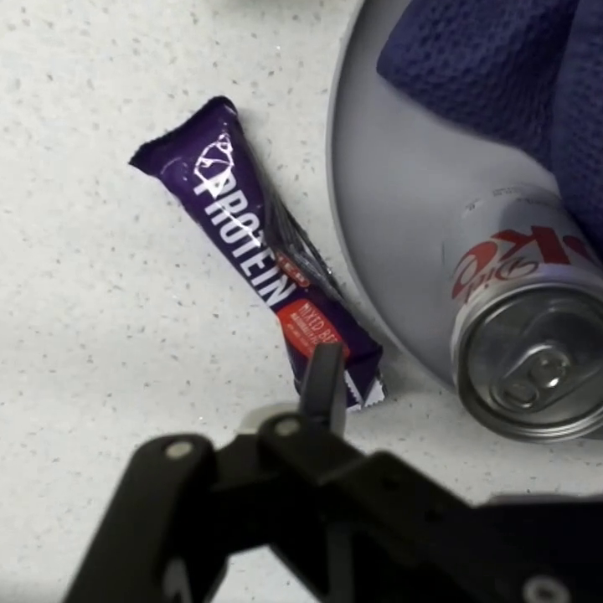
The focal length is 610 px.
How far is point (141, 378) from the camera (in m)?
0.31
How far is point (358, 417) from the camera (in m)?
0.32
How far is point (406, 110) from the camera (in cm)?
24.6
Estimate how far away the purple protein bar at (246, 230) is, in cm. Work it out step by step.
Real size ≈ 14.2 cm
Edges: (178, 128), (364, 405)
Size in the image = √((364 - 178)² + (405 - 128)²) = 334 px
Depth = focal length · real size / size in the image = 610 · 14.2 / 334 = 25.9 cm
